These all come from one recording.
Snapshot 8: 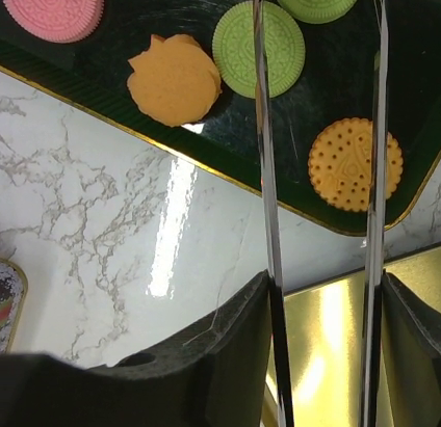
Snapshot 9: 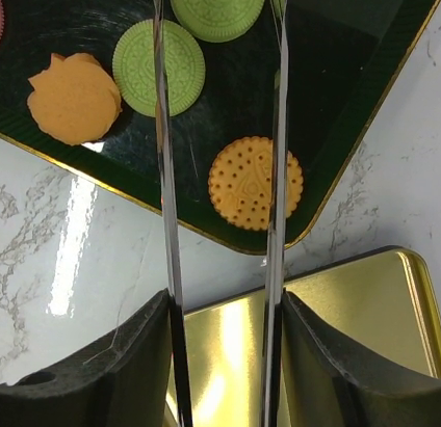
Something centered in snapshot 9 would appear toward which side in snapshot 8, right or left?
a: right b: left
a: right
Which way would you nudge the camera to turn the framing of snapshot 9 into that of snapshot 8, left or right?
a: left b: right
a: left
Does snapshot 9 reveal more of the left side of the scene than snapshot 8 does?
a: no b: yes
a: no
